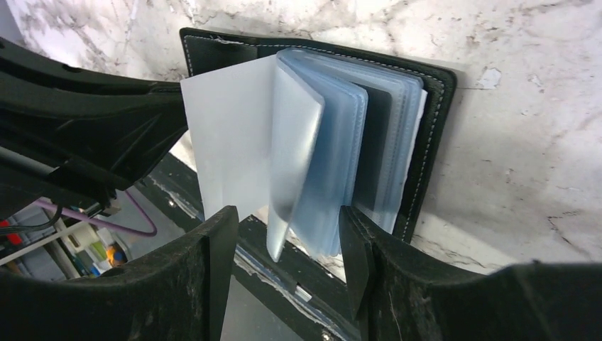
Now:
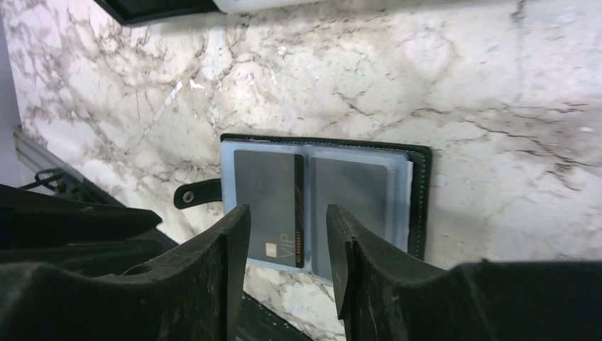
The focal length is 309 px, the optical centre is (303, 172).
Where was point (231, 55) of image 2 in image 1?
out of view
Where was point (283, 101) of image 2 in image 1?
out of view
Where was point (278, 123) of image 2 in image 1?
[264, 7]
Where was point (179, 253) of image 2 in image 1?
on the gripper
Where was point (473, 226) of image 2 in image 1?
[532, 148]
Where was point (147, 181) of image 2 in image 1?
hidden
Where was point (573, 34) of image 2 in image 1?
out of view
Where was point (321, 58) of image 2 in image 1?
out of view
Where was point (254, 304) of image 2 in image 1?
[262, 226]
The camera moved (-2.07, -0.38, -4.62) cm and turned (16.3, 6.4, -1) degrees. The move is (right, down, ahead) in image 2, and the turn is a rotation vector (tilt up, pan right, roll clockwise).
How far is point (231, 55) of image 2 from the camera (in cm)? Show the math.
Same point in image 1: out of view, so can't triangulate
Estimated depth: about 23.4 cm
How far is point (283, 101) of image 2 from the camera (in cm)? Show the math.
Same point in image 1: out of view, so can't triangulate
Estimated depth: about 21.7 cm
